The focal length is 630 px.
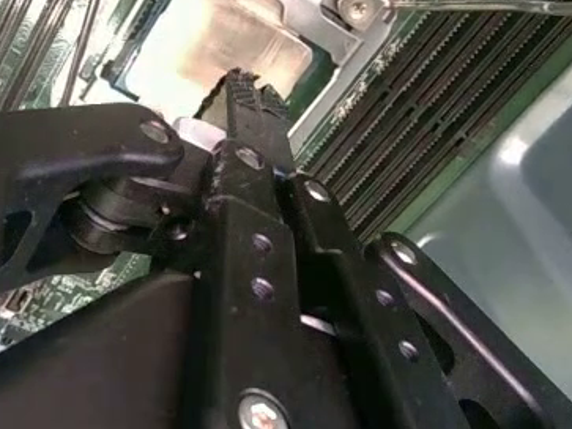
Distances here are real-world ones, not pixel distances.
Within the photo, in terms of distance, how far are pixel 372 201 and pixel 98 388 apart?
0.524 ft

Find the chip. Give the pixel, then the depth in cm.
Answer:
(227, 41), 16.9 cm

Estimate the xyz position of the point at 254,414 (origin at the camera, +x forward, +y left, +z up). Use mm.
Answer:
(65, 3, -20)

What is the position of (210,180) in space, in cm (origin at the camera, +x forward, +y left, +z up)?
(11.0, 1.3, 0.6)

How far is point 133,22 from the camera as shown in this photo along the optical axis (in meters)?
0.165

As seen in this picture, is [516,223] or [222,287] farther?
[516,223]

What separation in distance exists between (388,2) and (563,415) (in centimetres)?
11.3

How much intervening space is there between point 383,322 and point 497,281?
107mm

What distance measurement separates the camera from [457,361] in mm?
109

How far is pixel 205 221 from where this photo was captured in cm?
9.8

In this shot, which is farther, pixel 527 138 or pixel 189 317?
pixel 527 138

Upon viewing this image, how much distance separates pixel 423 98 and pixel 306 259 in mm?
103

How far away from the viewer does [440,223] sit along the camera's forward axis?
217 mm

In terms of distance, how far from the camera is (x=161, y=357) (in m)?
0.073

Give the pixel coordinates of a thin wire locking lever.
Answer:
[517,7]

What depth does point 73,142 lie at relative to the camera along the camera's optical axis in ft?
0.303

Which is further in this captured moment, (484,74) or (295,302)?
(484,74)

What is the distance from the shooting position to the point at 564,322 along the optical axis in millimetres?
166

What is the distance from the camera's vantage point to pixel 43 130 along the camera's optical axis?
91 millimetres
